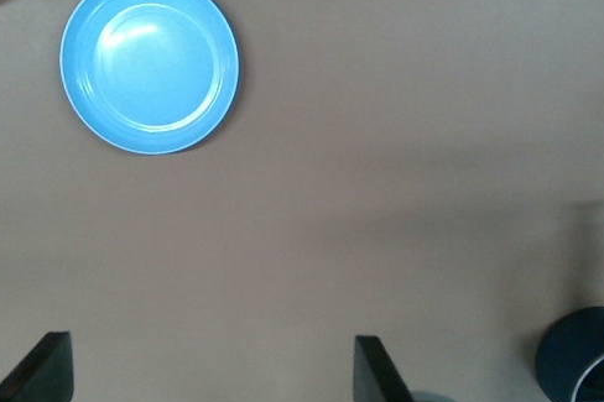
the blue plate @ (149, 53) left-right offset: Left 100 millimeters
